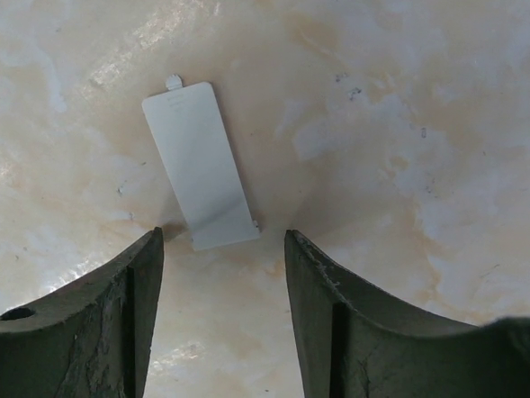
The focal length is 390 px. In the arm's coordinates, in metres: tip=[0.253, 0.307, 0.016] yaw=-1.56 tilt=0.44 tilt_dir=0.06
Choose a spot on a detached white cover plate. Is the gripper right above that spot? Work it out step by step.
Detached white cover plate: pixel (181, 112)
Going straight down, the gripper lands at: (223, 234)
Gap right in the picture ≈ -0.014 m
Gap up in the picture ≈ 0.049 m
Picture right, in the arm's axes = (cos(yaw), sin(yaw)) = (cos(-1.56), sin(-1.56)) = (0.011, -1.000)
Picture up, in the arm's axes = (-sin(yaw), cos(yaw)) = (1.000, 0.011)
Move = gap right × picture right + gap up × picture up = -0.014 × (0.011, -1.000) + 0.049 × (1.000, 0.011) = (0.049, 0.015) m
New position = tip + move = (0.253, 0.307) + (0.049, 0.015) = (0.302, 0.322) m
Length of the move = √(0.049² + 0.015²) = 0.051 m
Lined up (within 0.02 m)? 0.051 ≥ 0.02, so no
